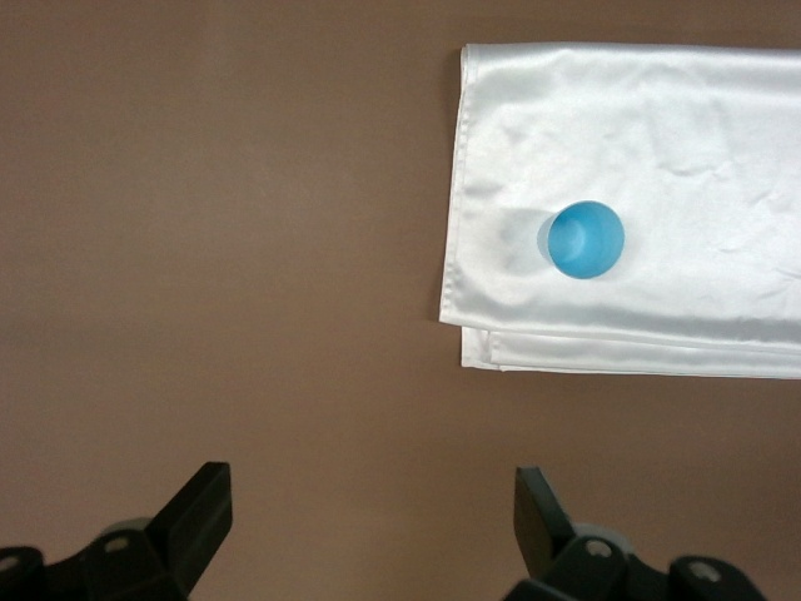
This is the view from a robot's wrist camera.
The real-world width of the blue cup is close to 0.072 m.
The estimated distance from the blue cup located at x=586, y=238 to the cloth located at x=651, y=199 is 0.138 m.
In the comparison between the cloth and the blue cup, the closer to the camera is the blue cup.
